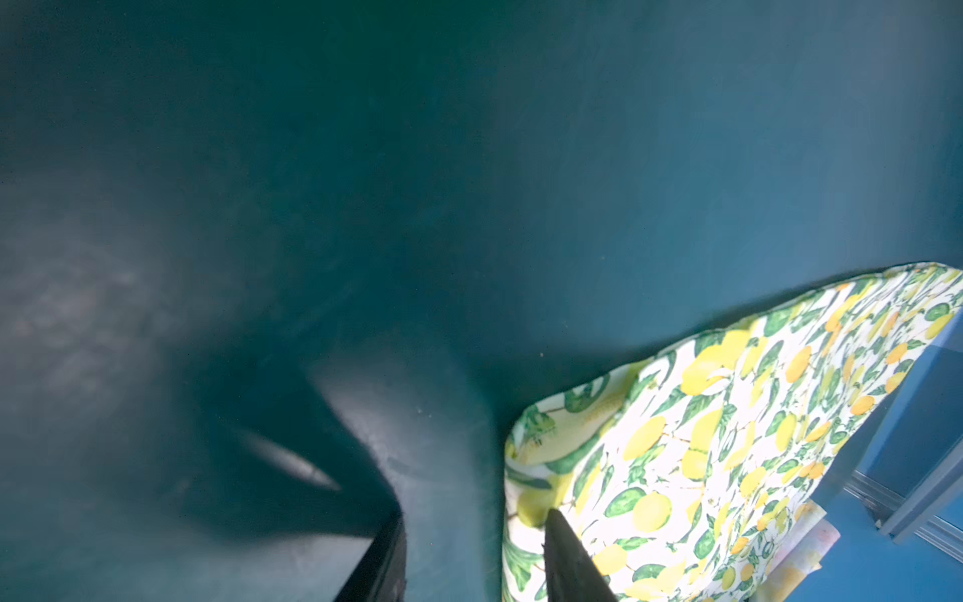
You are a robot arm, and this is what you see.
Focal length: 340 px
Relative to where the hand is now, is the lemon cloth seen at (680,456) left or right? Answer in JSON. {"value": "right"}
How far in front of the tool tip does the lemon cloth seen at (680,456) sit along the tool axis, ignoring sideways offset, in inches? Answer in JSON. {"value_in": 1.8}
